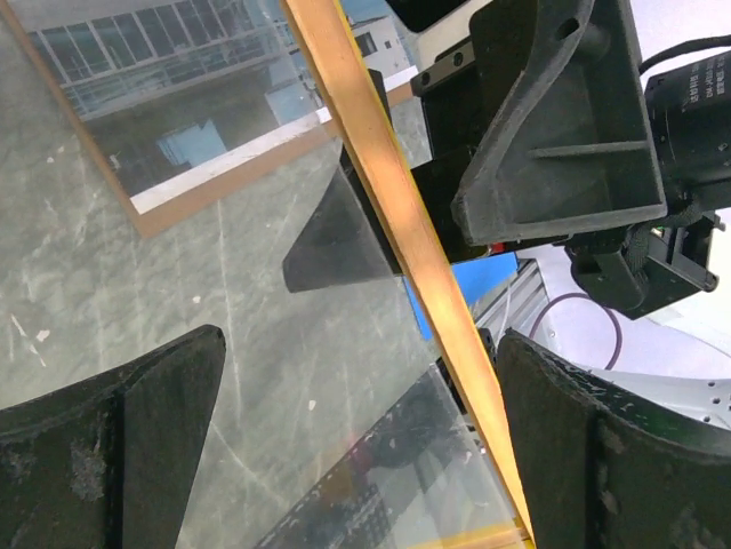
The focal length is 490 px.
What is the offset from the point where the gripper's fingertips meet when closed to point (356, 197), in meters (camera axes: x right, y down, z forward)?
(-0.001, -0.051, 0.060)

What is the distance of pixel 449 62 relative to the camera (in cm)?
22.4

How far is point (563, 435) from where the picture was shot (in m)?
0.094

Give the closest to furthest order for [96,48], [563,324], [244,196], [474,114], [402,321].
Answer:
[474,114]
[96,48]
[244,196]
[402,321]
[563,324]

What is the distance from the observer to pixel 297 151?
49.2 centimetres

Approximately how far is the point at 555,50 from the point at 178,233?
0.339 metres

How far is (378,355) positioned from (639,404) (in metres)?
0.481

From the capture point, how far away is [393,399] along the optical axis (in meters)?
0.577

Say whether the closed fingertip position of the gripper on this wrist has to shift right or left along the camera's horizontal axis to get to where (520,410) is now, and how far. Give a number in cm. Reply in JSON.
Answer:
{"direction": "right", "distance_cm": 4.1}

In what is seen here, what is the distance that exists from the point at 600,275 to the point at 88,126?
0.363 metres

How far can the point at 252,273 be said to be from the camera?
45.6cm

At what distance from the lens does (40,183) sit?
344 mm

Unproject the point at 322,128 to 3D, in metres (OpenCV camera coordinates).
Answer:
(-0.044, -0.151, 0.514)

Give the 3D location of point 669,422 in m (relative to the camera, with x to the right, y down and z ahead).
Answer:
(0.049, 0.024, 0.078)

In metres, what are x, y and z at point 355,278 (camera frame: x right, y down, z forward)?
(-0.004, 0.002, 0.203)

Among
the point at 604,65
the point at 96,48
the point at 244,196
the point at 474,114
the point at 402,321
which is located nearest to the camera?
the point at 604,65

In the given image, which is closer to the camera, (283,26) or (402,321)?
(283,26)

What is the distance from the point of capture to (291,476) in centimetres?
47.6

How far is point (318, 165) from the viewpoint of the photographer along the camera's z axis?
0.512 metres

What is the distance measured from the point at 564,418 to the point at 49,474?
87 millimetres

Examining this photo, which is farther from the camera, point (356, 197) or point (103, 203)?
point (103, 203)

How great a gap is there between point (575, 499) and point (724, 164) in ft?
0.641

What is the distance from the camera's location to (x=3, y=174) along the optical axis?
33.0cm

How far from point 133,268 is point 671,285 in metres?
0.371

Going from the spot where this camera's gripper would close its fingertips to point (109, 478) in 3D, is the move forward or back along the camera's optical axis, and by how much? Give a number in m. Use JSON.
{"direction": "back", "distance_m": 0.061}

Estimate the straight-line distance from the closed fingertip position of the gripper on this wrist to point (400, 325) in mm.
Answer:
445

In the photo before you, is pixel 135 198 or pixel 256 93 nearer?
pixel 135 198
